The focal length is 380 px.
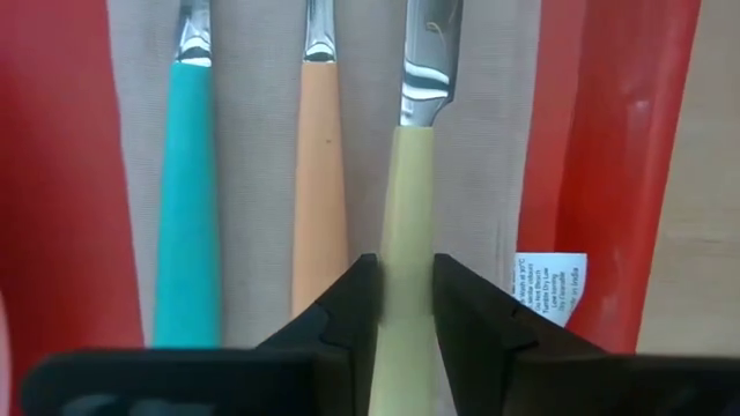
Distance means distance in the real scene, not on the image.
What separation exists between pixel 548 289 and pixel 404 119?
0.074 meters

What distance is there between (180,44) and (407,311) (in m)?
0.097

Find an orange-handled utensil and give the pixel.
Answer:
[320, 173]

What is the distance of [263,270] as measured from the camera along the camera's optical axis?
119 mm

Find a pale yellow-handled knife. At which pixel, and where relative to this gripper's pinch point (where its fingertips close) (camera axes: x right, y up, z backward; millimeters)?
(407, 162), offset (1, 32, 1)

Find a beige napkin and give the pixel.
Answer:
(254, 150)

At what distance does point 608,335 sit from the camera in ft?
0.416

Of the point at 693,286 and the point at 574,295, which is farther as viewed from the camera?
the point at 693,286

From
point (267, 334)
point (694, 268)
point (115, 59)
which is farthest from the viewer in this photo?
point (694, 268)

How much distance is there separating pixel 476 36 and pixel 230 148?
8.0cm

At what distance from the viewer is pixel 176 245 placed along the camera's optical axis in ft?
0.353

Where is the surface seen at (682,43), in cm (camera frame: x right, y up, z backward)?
(9.0, 4.7, -10.6)

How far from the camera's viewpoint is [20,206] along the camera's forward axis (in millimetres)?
112

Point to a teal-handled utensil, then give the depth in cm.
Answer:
(190, 185), 10.7 cm

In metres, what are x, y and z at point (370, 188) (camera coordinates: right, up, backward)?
(0.001, 0.006, -0.117)

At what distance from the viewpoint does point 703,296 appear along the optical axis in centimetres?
14.7

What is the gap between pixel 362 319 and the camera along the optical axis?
67 mm

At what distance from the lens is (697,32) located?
0.123m

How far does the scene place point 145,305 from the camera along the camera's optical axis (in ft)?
0.396

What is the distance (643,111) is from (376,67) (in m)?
0.081
